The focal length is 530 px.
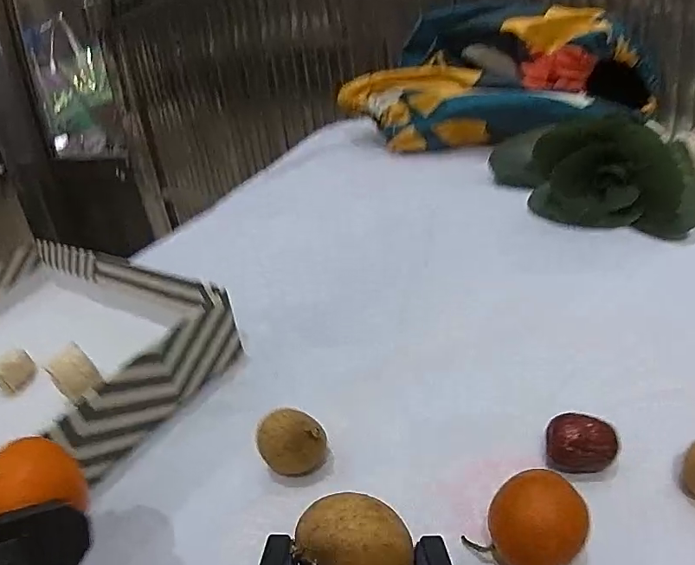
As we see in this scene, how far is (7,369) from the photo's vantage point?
0.824 ft

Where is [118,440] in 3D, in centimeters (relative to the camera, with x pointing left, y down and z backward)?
(9.5, 6.1, -19.9)

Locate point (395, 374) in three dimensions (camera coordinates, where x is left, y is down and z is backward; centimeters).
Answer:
(-2.1, 4.0, -23.1)

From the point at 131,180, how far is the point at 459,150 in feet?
3.926

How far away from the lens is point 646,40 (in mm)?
503

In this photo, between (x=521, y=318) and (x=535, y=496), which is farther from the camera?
(x=521, y=318)

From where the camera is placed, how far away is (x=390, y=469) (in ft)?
0.607

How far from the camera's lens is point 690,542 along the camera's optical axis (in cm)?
14.0

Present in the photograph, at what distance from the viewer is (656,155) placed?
1.031 ft

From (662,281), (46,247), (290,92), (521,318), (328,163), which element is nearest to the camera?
(521,318)

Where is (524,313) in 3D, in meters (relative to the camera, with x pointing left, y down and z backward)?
(-0.089, 0.013, -0.261)

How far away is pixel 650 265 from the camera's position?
11.53 inches

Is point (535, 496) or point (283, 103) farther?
point (283, 103)

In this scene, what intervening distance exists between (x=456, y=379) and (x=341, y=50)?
2.171 ft

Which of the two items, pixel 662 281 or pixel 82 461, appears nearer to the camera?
pixel 82 461

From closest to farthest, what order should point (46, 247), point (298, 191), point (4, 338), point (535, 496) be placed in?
1. point (535, 496)
2. point (4, 338)
3. point (46, 247)
4. point (298, 191)

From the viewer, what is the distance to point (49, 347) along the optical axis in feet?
0.954

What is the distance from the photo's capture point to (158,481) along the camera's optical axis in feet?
0.630

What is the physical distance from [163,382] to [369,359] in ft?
0.304

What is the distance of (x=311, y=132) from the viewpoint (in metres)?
0.872

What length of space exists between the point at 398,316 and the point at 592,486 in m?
0.130

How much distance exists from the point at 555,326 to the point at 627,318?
4.2 cm

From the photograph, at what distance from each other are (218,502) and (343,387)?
0.242 feet
